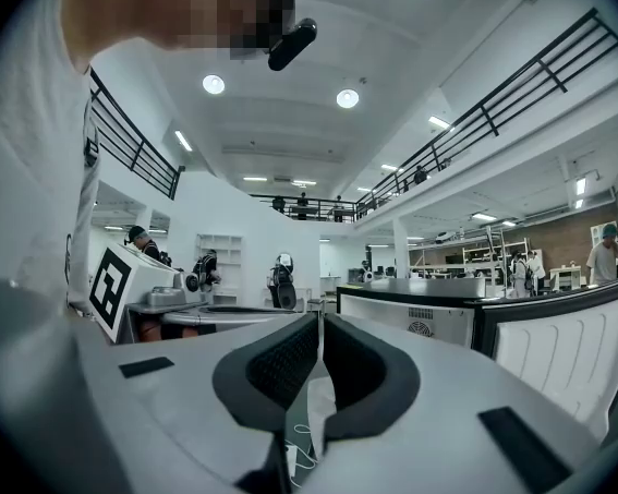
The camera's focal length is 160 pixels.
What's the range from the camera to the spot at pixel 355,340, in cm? 7.2 cm
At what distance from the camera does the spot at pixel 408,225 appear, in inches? 144.1 in
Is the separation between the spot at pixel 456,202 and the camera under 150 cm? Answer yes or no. no
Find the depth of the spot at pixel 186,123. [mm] 3485 mm
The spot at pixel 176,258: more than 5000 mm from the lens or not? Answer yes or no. no
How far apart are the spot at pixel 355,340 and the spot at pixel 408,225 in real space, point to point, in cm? 437.1 cm
